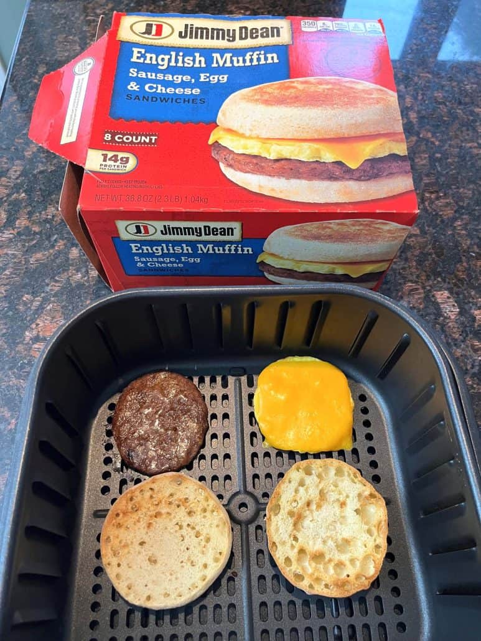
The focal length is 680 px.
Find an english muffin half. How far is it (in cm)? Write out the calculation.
Location: (326, 528)
Edges: (308, 460), (346, 596)
Apparent size = sqrt((346 - 308)^2 + (596 - 460)^2) = 141 px
Actual size ≈ 10.0 cm
Depth = focal length * actual size / apparent size = 680 * 10.0 / 141 = 48.2 cm
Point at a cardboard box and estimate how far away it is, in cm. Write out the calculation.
Location: (231, 151)
Edges: (29, 132), (408, 164)
Apparent size = sqrt((408 - 29)^2 + (164 - 132)^2) = 380 px
Actual size ≈ 26.6 cm
Depth = focal length * actual size / apparent size = 680 * 26.6 / 380 = 47.6 cm
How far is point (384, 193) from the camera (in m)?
0.453
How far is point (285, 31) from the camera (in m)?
0.517
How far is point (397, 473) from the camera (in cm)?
51.5
